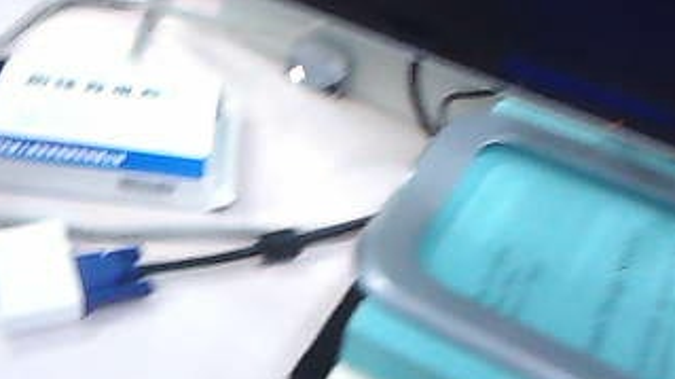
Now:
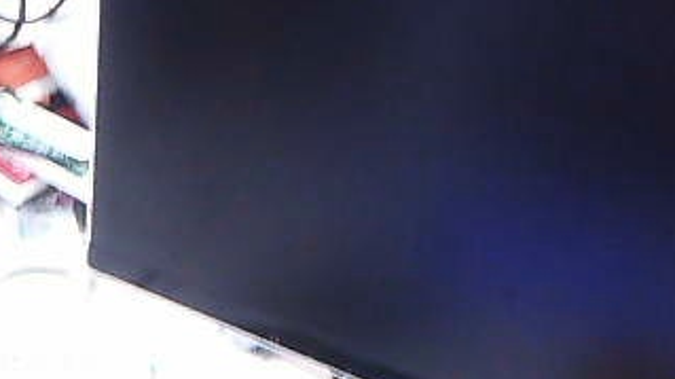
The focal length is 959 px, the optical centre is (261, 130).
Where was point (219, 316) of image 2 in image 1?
[306, 0]
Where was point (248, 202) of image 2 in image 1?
out of view
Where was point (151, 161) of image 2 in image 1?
out of view
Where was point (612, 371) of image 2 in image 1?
out of view
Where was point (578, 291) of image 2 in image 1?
out of view
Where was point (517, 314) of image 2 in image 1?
out of view
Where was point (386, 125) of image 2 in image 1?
out of view
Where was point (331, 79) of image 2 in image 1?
out of view
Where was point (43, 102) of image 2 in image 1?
out of view
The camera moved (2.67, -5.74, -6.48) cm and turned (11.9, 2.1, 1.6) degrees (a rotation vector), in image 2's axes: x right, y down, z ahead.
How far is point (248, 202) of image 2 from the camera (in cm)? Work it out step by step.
In image 1: out of view, so can't triangulate
Estimated depth ≈ 41.6 cm
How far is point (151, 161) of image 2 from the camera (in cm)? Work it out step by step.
In image 1: out of view, so can't triangulate
Estimated depth ≈ 43.2 cm
